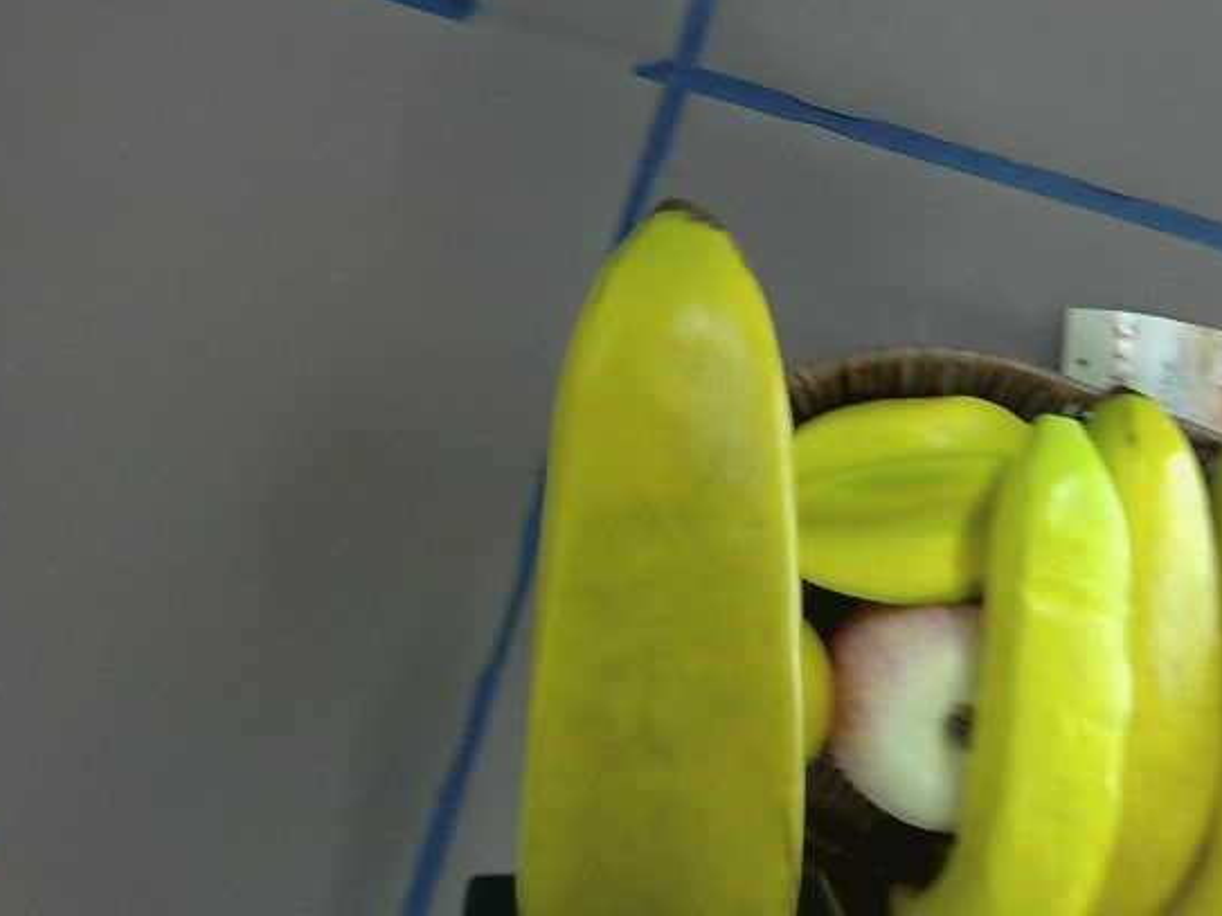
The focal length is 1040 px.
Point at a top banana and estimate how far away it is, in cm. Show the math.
Location: (665, 786)
Edge pixels: (542, 556), (796, 567)
Size in pixels = √((796 − 542)² + (567 − 556)²) = 254 px
Actual size ≈ 3.5 cm
Distance = focal length × actual size / size in pixels = 1040 × 3.5 / 254 = 14.3 cm
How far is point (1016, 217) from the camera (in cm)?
40.6
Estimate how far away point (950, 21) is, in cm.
40.9
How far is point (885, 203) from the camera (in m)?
0.410
